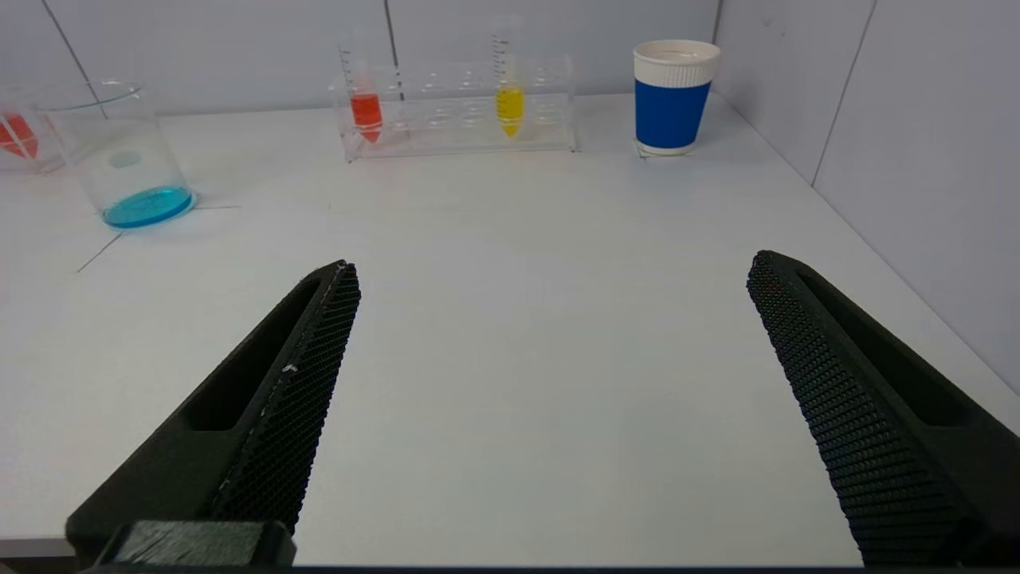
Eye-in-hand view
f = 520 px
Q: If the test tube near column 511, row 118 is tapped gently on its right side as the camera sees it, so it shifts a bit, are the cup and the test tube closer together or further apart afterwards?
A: further apart
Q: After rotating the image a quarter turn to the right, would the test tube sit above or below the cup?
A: above
